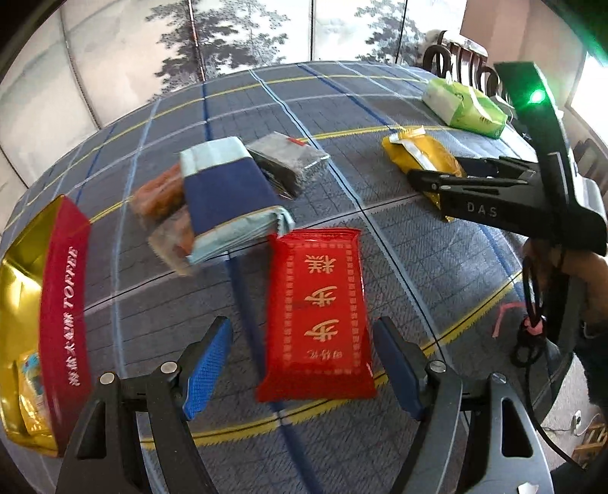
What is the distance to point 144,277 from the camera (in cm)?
14.3

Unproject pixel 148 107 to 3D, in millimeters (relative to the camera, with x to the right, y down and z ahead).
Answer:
(-307, -301, 316)

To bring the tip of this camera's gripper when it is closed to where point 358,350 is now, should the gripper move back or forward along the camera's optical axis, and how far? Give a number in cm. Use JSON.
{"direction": "back", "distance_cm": 1.9}

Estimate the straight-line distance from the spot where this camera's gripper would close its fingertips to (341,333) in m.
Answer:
0.025

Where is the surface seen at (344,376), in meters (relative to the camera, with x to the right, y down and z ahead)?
(0.021, 0.059, 0.105)

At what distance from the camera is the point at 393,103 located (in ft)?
0.923

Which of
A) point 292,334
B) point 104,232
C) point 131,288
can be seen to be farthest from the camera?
point 104,232

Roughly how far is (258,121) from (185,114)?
135 mm

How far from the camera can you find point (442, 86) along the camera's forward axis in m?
0.236

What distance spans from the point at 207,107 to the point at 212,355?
34.2 centimetres

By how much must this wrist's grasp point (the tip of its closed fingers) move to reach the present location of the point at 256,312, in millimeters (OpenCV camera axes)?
(-27, -3, 2)

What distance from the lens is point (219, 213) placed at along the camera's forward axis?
0.384ft

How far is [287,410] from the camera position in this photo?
0.343ft

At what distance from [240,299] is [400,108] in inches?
13.30

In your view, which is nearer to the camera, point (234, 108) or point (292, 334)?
point (292, 334)

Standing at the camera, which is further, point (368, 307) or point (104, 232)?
point (104, 232)

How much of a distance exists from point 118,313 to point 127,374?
46mm

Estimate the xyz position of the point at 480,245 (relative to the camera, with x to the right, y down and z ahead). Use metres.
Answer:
(0.150, -0.011, 0.157)

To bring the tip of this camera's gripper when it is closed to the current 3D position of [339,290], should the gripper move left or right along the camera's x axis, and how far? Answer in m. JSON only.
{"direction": "right", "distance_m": 0.021}

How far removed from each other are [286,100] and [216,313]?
0.950 ft

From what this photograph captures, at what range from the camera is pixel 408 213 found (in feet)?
0.560

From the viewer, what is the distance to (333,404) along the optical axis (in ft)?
0.349

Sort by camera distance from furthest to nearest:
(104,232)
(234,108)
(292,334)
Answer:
(234,108) → (104,232) → (292,334)

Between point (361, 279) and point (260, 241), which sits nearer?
point (361, 279)

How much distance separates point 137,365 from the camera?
0.112 m

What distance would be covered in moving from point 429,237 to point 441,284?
0.039 meters

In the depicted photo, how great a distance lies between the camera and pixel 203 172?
0.139m
